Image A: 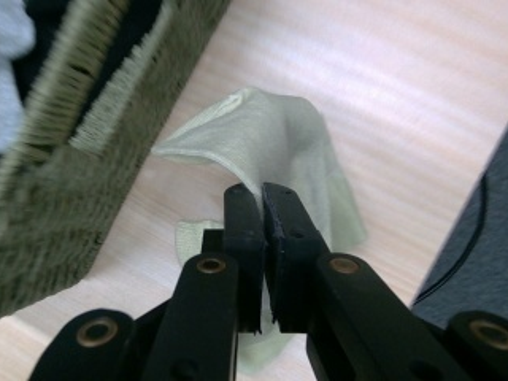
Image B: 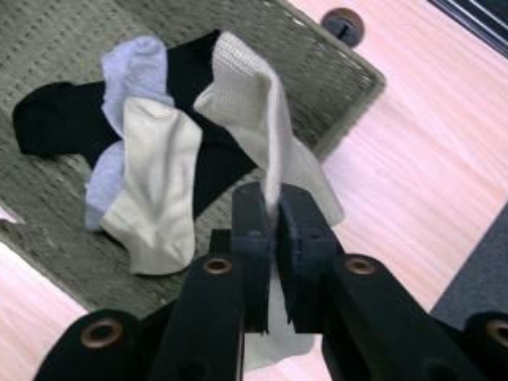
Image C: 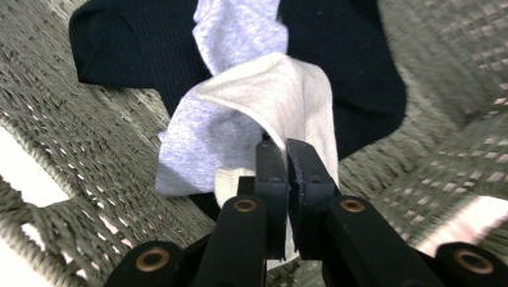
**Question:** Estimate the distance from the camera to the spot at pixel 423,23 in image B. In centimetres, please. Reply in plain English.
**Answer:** Its depth is about 38.2 centimeters.

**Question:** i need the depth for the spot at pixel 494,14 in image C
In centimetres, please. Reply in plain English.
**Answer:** 16.3 centimeters or so.

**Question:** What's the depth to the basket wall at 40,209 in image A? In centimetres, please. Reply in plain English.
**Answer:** Around 13.9 centimeters.

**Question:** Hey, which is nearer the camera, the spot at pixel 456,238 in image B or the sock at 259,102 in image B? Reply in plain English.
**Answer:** The sock at 259,102 in image B is in front.

